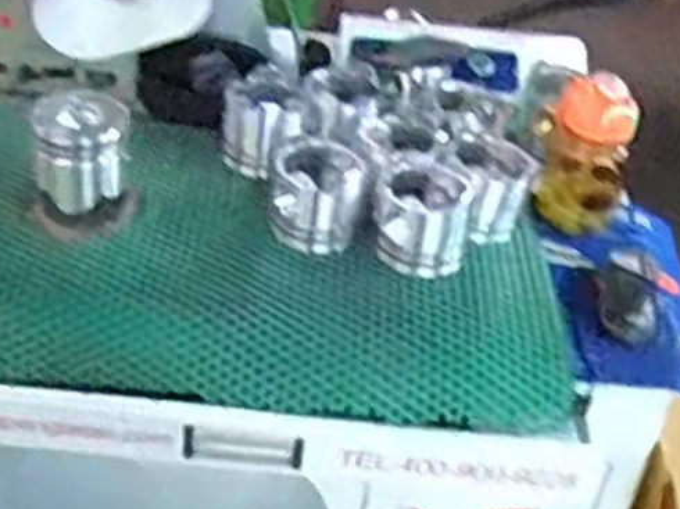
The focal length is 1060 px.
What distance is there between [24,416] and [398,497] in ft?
1.271

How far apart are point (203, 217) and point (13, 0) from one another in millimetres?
369

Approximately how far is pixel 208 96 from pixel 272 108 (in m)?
0.156

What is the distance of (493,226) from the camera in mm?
1116

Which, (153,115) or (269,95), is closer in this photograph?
(269,95)

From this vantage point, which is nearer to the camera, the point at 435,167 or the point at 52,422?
the point at 52,422

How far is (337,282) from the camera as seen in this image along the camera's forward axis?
1.087 m

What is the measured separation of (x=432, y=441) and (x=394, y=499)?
15.8cm

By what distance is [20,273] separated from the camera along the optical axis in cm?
104.2

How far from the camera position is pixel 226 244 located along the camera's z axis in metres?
1.096

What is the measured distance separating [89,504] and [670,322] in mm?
888

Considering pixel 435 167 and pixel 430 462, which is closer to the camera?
pixel 430 462

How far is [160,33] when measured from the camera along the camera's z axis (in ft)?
3.958

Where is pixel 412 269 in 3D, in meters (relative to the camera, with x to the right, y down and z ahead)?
(0.072, 0.015, 1.061)

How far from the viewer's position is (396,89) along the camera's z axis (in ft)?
4.091

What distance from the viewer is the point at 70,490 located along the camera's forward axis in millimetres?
1520

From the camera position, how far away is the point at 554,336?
103.5 centimetres

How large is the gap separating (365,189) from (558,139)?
265mm

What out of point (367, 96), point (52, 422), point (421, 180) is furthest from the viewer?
point (367, 96)

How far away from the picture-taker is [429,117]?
1.148m

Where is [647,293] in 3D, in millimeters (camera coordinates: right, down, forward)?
(300, 38, 1045)

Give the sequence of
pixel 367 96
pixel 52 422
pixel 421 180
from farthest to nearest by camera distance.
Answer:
pixel 367 96 > pixel 421 180 > pixel 52 422

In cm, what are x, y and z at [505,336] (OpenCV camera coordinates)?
(16.2, 7.9, 104.3)
